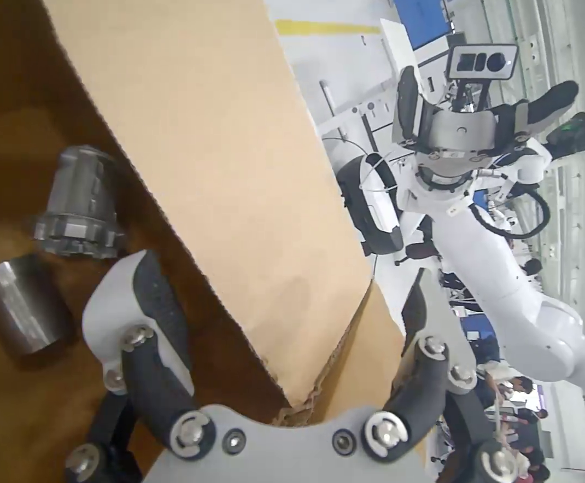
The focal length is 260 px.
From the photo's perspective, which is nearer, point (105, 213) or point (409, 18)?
point (105, 213)

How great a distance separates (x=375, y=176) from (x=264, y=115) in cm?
177.0

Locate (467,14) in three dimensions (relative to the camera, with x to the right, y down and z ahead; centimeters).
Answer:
(378.2, -493.5, 548.6)

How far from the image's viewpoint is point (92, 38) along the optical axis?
0.263ft

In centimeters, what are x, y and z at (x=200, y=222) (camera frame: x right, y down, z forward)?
(-3.5, -0.7, 10.1)

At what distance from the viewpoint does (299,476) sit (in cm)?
5.1

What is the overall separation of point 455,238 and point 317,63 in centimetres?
220.8

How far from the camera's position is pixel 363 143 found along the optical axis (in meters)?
2.59

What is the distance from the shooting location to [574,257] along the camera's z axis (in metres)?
5.19

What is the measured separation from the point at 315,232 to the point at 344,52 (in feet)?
10.19

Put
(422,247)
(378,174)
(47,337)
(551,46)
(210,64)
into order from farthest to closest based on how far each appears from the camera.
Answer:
(551,46) → (422,247) → (378,174) → (47,337) → (210,64)

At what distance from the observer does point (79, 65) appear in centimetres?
7.7

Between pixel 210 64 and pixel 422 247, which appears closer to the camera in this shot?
pixel 210 64

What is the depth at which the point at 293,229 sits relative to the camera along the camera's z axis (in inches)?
5.63

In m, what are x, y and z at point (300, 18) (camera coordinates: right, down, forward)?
(0.061, -1.702, 2.021)

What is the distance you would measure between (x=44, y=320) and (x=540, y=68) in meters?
8.19

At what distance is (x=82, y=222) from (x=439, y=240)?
0.44m

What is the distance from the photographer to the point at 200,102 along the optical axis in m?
0.11

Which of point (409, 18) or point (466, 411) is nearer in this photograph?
point (466, 411)

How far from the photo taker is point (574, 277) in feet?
17.23

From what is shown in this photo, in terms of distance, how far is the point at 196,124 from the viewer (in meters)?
0.11

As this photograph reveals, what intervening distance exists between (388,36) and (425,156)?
3.829 ft

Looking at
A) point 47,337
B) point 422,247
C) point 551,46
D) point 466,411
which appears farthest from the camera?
point 551,46
